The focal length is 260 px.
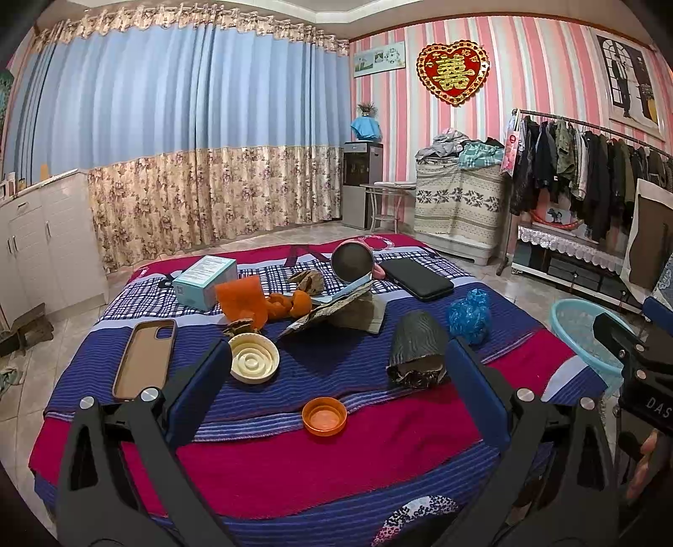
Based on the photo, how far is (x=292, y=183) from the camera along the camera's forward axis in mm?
2723

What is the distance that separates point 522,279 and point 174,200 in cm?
297.7

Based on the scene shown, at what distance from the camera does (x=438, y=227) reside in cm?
209.1

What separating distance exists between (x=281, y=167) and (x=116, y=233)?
178.0 centimetres

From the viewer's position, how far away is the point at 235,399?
222 millimetres

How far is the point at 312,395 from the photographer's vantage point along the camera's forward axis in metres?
0.23

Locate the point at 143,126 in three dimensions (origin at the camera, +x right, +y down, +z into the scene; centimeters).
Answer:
(-162.0, -119.0, 148.4)

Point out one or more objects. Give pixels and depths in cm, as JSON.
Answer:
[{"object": "orange cup", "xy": [242, 298], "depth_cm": 33.9}, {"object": "black crumpled wrapper", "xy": [417, 349], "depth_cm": 23.5}, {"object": "striped bed", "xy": [379, 476], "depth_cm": 15.6}, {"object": "black case", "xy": [417, 278], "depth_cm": 45.7}, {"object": "orange cap", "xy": [324, 415], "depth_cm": 21.2}, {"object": "phone case", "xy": [145, 358], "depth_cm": 25.1}]

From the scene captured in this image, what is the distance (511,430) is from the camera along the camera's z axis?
0.169ft

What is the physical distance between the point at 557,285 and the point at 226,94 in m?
3.35

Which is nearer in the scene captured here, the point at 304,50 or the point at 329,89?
the point at 304,50

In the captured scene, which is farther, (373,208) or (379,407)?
(373,208)

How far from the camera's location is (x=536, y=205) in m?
1.70

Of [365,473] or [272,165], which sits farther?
[272,165]

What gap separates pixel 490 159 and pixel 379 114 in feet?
5.25

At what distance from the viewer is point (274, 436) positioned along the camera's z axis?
0.19 meters

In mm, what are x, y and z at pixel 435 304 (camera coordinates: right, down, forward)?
(160, 59, 398)

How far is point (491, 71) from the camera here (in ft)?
5.29
